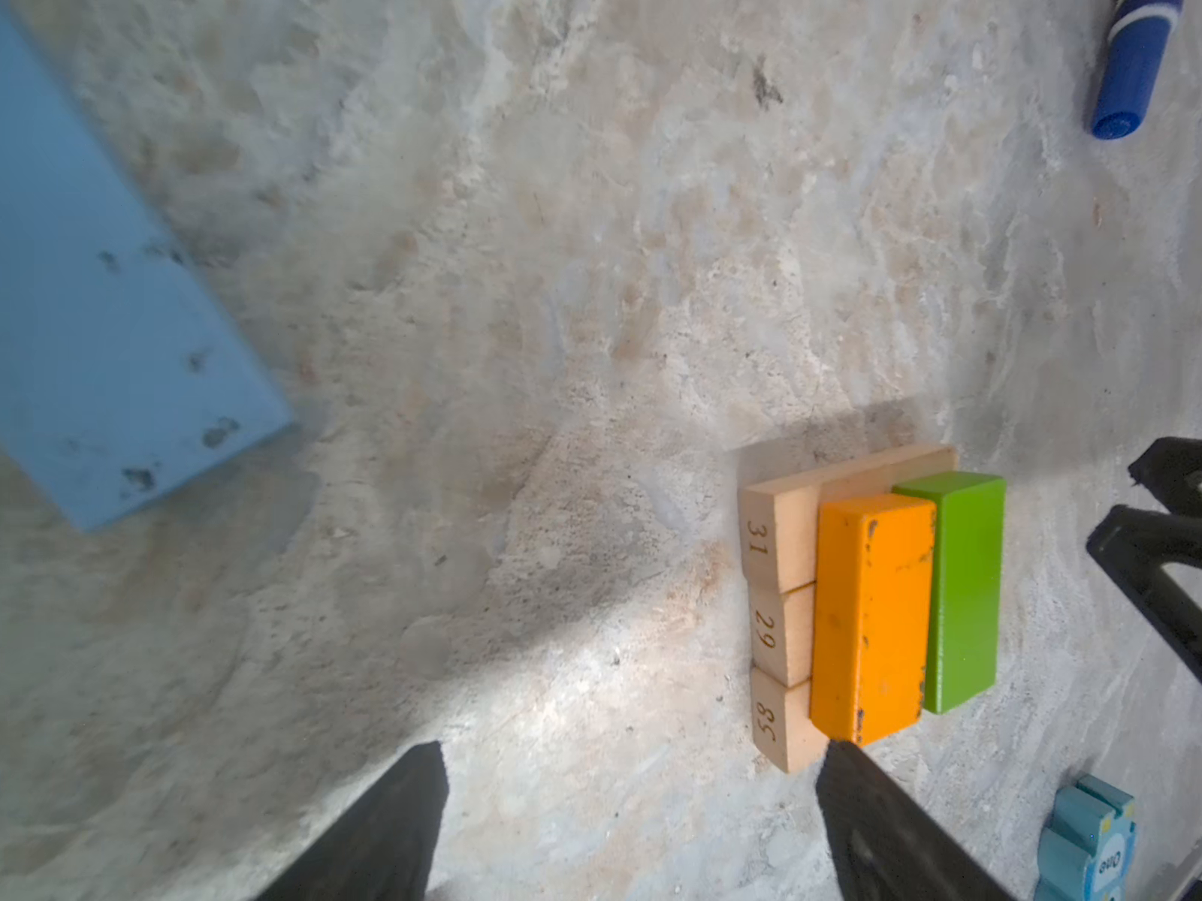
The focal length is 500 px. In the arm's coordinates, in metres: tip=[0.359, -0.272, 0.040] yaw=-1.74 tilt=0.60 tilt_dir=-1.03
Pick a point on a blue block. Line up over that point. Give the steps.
Blue block: pixel (95, 358)
Spot straight below the gripper: (569, 696)
Error right in the picture ≈ -0.073 m
Error up in the picture ≈ 0.069 m
Picture right, in the arm's axes = (cos(yaw), sin(yaw)) = (cos(-1.74), sin(-1.74)) = (-0.168, -0.986)
Picture up, in the arm's axes = (-sin(yaw), cos(yaw)) = (0.986, -0.168)
Move = error right · picture right + error up · picture up = -0.073 · (-0.168, -0.986) + 0.069 · (0.986, -0.168) = (0.080, 0.060) m
Goal = tip + move = (0.359, -0.272) + (0.080, 0.060) = (0.439, -0.212) m
Distance to move = √(0.080² + 0.060²) = 0.100 m
Lined up before moving (within 0.02 m)? 0.100 ≥ 0.02, so no
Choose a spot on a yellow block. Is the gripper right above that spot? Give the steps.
Yellow block: pixel (877, 533)
Spot straight below the gripper: (569, 696)
Error right in the picture ≈ 0.068 m
Error up in the picture ≈ 0.037 m
Picture right, in the arm's axes = (cos(yaw), sin(yaw)) = (cos(-1.74), sin(-1.74)) = (-0.168, -0.986)
Picture up, in the arm's axes = (-sin(yaw), cos(yaw)) = (0.986, -0.168)
Move = error right · picture right + error up · picture up = 0.068 · (-0.168, -0.986) + 0.037 · (0.986, -0.168) = (0.025, -0.073) m
Goal = tip + move = (0.359, -0.272) + (0.025, -0.073) = (0.384, -0.345) m
Distance to move = √(0.025² + (-0.073)²) = 0.077 m
Lined up (within 0.02 m)? 0.077 ≥ 0.02, so no
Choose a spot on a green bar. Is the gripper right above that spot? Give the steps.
Green bar: pixel (967, 495)
Spot straight below the gripper: (569, 696)
Error right in the picture ≈ 0.102 m
Error up in the picture ≈ 0.044 m
Picture right, in the arm's axes = (cos(yaw), sin(yaw)) = (cos(-1.74), sin(-1.74)) = (-0.168, -0.986)
Picture up, in the arm's axes = (-sin(yaw), cos(yaw)) = (0.986, -0.168)
Move = error right · picture right + error up · picture up = 0.102 · (-0.168, -0.986) + 0.044 · (0.986, -0.168) = (0.026, -0.108) m
Goal = tip + move = (0.359, -0.272) + (0.026, -0.108) = (0.385, -0.380) m
Distance to move = √(0.026² + (-0.108)²) = 0.111 m
Lined up (within 0.02 m)? 0.111 ≥ 0.02, so no
